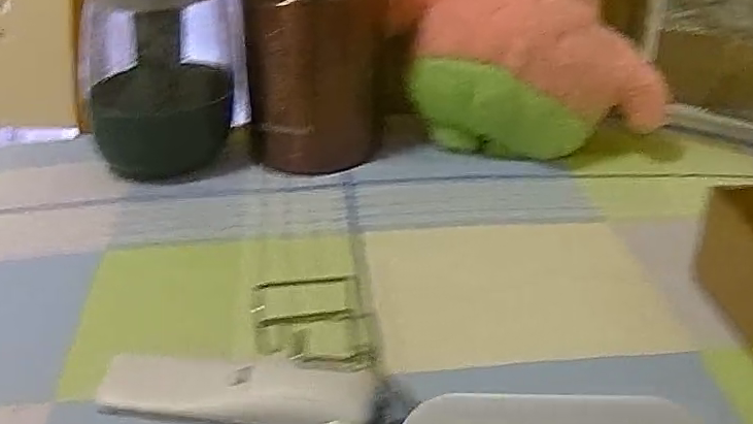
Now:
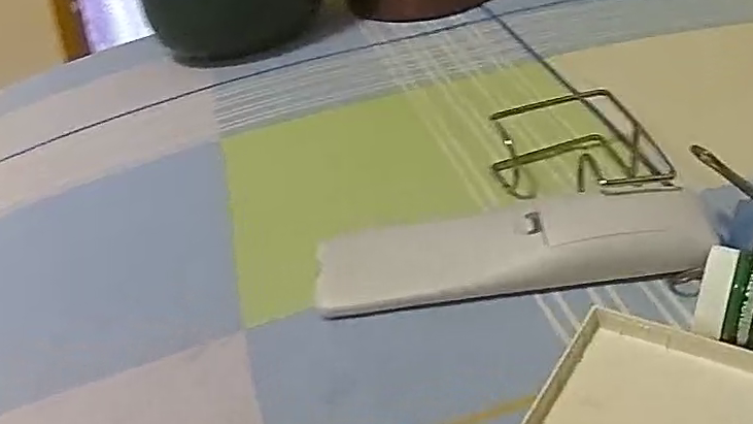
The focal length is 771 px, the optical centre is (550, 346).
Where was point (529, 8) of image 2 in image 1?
[381, 181]
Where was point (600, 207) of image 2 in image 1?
[291, 375]
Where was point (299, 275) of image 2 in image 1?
[96, 373]
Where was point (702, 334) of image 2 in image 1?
out of view
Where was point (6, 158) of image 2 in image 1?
out of view
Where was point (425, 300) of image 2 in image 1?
[159, 413]
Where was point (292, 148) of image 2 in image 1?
[143, 271]
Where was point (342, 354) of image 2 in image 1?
out of view
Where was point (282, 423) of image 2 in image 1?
out of view
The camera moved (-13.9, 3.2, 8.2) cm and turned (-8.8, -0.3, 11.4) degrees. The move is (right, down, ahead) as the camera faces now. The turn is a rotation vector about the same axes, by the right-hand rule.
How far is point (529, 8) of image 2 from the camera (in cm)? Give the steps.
Same point in image 1: (381, 181)
Lens distortion: too large to triangulate
Depth by eye ~ 44.5 cm
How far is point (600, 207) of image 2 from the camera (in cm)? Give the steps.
Same point in image 1: (291, 375)
Lens distortion: too large to triangulate
Depth by eye ~ 26.9 cm
